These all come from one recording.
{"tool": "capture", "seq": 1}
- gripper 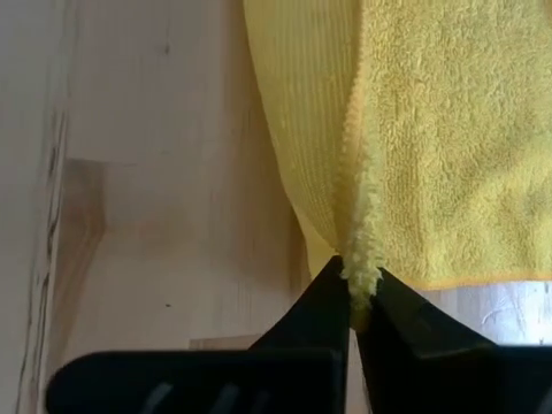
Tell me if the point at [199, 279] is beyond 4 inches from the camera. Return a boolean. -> true
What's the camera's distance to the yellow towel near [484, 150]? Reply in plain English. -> Depth: 7.5 inches.
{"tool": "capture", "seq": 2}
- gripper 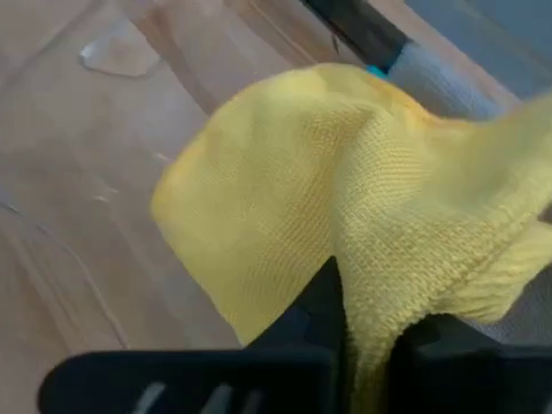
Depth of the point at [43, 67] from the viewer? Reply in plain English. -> I'd estimate 11.7 inches.
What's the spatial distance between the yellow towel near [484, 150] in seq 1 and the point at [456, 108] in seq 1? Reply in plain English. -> It comes to 1.1 inches.
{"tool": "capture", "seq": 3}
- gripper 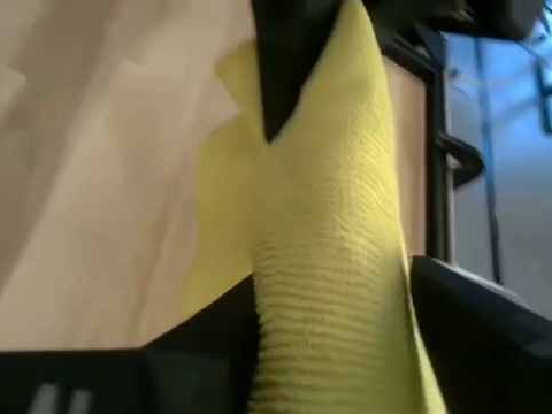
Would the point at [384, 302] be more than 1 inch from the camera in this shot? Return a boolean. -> true
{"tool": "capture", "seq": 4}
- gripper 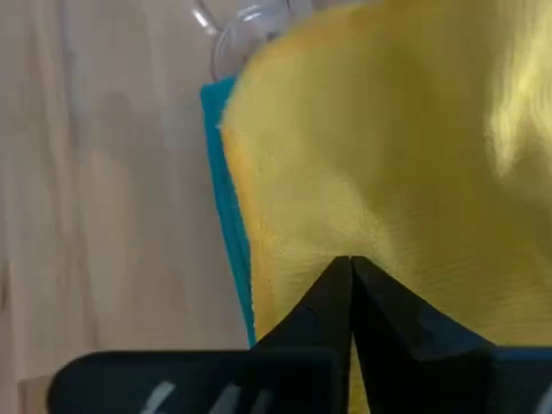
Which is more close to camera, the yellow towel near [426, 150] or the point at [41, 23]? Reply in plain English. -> The yellow towel near [426, 150], I think.
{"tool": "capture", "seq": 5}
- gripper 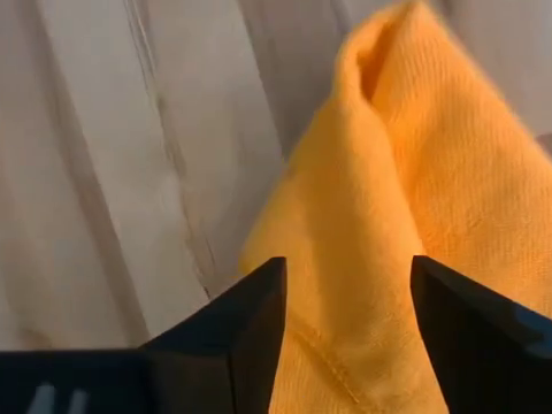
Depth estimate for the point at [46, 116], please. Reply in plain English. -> The depth is 7.3 inches.
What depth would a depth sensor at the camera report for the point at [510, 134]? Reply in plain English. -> Close to 5.0 inches.
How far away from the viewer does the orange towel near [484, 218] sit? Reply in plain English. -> Approximately 5.1 inches.
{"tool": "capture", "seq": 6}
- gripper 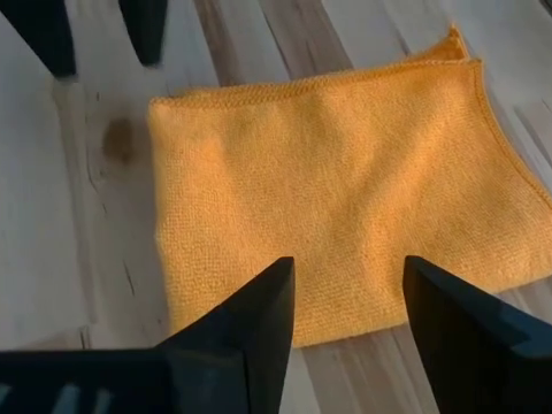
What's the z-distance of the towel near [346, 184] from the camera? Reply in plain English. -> The camera is 8.2 inches from the towel near [346, 184].
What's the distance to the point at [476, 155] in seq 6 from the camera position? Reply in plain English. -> The depth is 8.4 inches.
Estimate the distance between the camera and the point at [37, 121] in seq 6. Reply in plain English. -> I'd estimate 9.3 inches.
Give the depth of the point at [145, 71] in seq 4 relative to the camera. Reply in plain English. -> About 8.0 inches.
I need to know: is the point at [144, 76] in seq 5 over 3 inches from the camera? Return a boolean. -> true
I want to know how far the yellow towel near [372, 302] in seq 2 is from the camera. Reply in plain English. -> Around 3.0 inches.
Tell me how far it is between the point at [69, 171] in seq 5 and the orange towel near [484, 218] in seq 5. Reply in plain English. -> 7.2 inches
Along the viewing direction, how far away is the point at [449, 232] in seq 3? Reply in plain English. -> 15.3 inches from the camera.
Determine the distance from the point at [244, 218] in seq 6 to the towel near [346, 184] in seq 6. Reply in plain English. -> Somewhere around 2.4 inches.
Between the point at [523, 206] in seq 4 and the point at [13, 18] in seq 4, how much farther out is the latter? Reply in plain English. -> Estimated 5.1 inches.
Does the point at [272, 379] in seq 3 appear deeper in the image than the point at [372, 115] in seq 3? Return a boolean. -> false
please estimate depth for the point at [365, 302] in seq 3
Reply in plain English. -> 3.2 inches or so.
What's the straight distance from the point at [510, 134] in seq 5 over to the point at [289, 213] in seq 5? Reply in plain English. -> Looks like 3.5 inches.
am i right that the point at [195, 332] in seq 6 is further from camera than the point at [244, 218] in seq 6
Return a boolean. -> false
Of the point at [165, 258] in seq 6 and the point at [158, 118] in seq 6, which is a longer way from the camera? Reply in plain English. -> The point at [158, 118] in seq 6, by depth.
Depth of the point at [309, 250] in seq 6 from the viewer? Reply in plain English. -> The camera is 7.7 inches from the point at [309, 250] in seq 6.
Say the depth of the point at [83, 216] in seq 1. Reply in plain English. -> Close to 5.3 inches.
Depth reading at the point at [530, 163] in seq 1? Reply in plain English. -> That's 7.9 inches.
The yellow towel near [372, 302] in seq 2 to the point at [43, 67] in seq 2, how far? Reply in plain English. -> roughly 12.5 inches
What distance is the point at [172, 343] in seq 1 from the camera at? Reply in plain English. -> Roughly 5.5 inches from the viewpoint.
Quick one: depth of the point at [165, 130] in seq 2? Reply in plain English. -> Estimated at 10.0 inches.
